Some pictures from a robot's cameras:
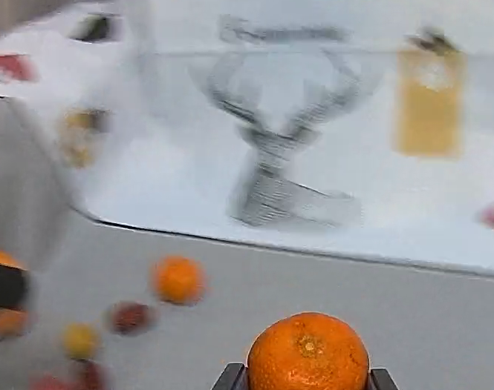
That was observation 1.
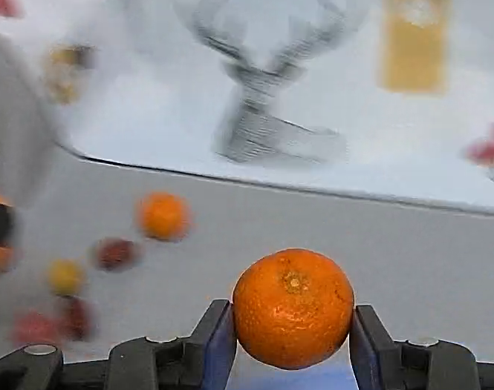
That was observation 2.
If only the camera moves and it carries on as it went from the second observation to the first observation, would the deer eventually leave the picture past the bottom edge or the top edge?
the bottom edge
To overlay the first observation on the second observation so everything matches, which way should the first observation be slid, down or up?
up
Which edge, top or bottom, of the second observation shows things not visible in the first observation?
bottom
